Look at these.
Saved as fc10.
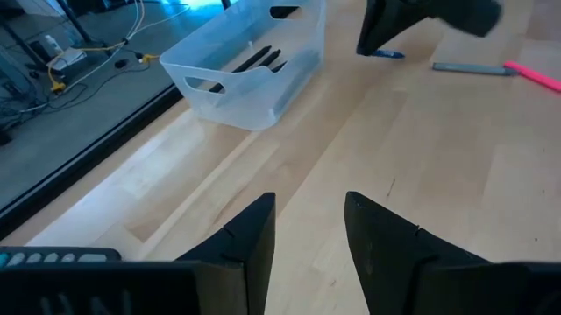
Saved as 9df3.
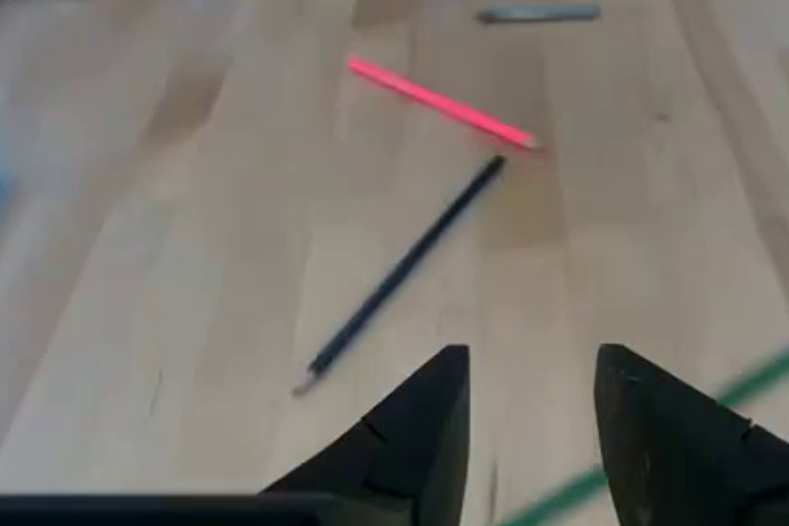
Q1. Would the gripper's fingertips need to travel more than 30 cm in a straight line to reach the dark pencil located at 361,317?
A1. No.

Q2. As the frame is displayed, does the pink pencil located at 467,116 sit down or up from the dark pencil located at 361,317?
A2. Up.

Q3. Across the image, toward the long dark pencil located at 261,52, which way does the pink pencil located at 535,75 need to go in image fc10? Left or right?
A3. Left.

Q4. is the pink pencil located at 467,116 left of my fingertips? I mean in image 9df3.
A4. Yes.

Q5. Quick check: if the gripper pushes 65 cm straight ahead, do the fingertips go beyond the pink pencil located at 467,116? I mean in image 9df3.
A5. Yes.

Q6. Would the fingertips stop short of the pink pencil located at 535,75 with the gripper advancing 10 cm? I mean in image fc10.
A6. Yes.

